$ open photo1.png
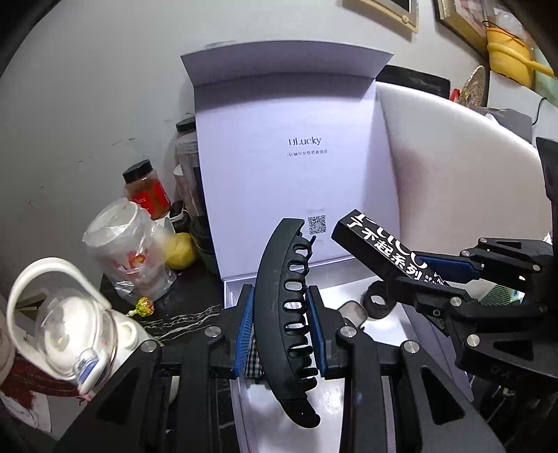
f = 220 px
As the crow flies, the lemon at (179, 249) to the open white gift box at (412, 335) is 334 millimetres.
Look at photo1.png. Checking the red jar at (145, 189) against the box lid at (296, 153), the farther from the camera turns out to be the red jar.
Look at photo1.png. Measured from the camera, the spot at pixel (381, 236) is 133 millimetres away.
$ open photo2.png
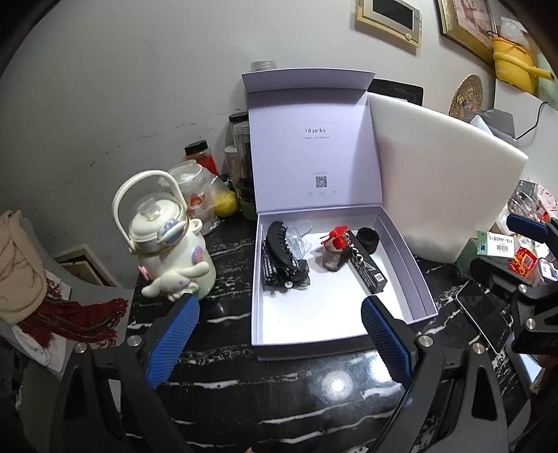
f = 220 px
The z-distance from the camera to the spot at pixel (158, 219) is 216 millimetres.
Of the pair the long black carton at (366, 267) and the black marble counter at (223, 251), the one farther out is the black marble counter.
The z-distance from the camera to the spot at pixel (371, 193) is 344 millimetres.
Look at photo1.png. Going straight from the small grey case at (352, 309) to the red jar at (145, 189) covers 367 millimetres.
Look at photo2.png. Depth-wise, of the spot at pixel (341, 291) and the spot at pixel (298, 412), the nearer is the spot at pixel (298, 412).
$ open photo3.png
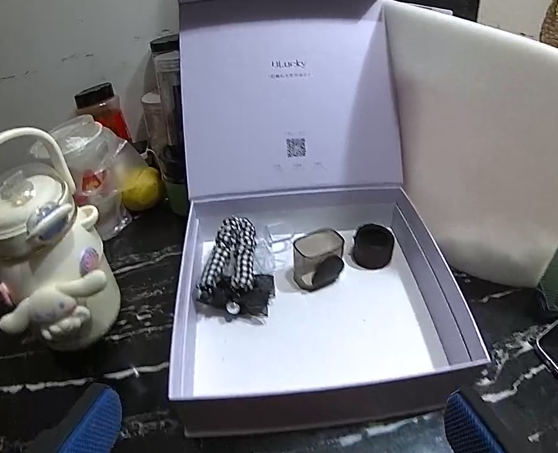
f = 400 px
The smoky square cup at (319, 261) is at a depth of 345 millimetres.
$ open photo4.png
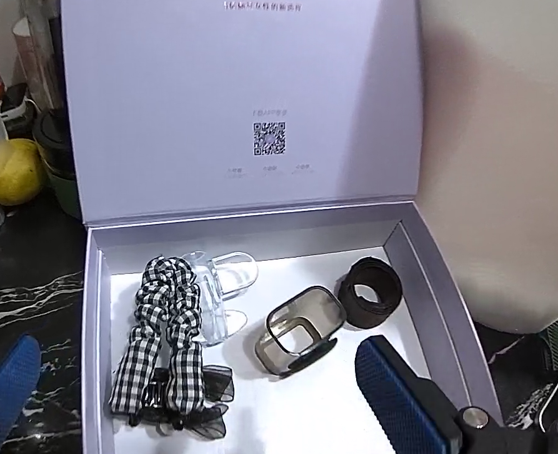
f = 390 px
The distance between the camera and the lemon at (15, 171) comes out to 238 millimetres.
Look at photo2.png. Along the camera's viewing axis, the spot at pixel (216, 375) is 220 millimetres out.
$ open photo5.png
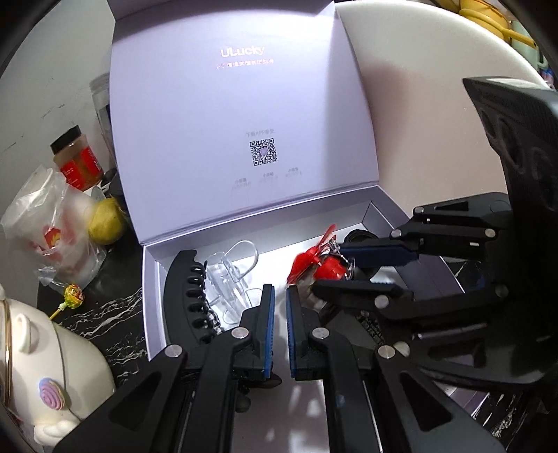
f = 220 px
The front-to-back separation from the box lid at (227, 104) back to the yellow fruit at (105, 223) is 53 millimetres.
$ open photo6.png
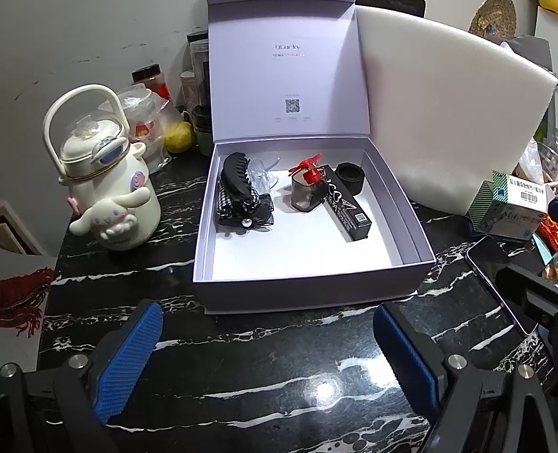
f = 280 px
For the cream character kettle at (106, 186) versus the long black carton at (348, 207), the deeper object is the long black carton.
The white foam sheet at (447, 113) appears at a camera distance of 270 millimetres.
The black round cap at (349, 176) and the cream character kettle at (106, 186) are 303 millimetres apart.
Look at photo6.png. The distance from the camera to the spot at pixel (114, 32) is 381 millimetres.
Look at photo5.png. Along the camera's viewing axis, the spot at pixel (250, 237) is 181 millimetres out.
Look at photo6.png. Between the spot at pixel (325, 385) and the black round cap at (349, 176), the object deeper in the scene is the black round cap at (349, 176).
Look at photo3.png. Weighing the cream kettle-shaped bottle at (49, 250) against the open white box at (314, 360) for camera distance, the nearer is the cream kettle-shaped bottle.
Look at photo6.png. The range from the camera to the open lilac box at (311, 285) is 232 millimetres.
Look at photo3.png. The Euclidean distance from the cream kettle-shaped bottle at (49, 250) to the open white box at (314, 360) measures 224 millimetres.
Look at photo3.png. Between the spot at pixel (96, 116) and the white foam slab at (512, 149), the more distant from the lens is the spot at pixel (96, 116).
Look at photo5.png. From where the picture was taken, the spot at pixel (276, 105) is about 141 millimetres away.
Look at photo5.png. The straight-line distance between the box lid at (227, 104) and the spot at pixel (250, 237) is 110 millimetres.
